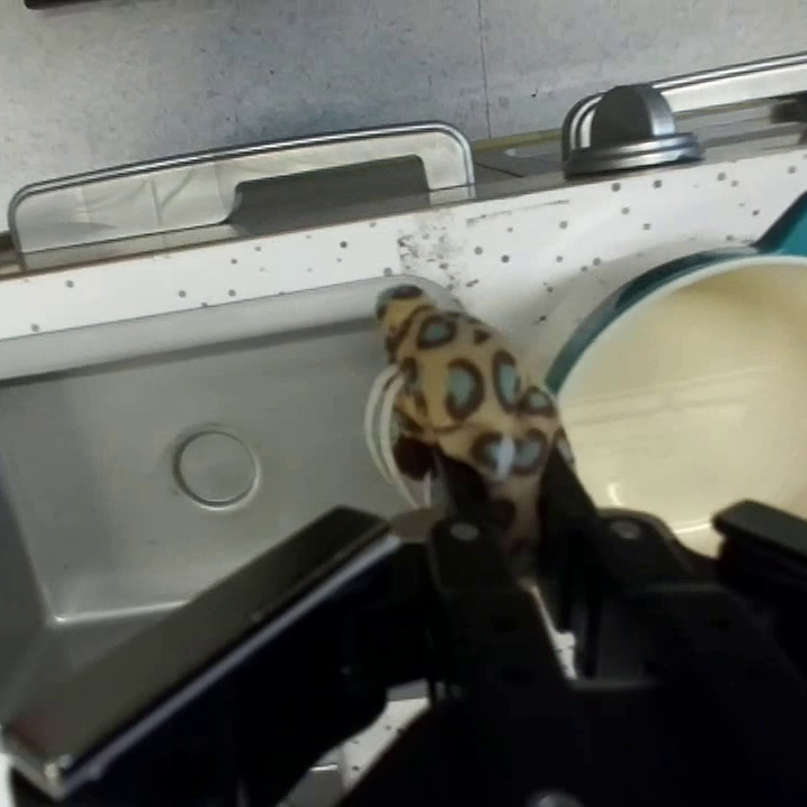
In this image, is the round drain narrower than 10 centimeters?
(A) No
(B) Yes
B
